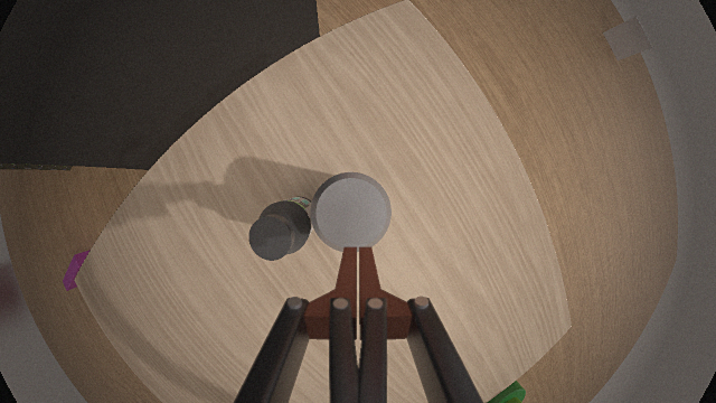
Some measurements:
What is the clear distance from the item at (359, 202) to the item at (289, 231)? 8 mm
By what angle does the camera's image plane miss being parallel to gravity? 84 degrees
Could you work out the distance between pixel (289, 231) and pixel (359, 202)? 49 mm
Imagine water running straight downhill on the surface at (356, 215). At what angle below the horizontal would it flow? 0 degrees
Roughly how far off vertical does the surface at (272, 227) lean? 90 degrees
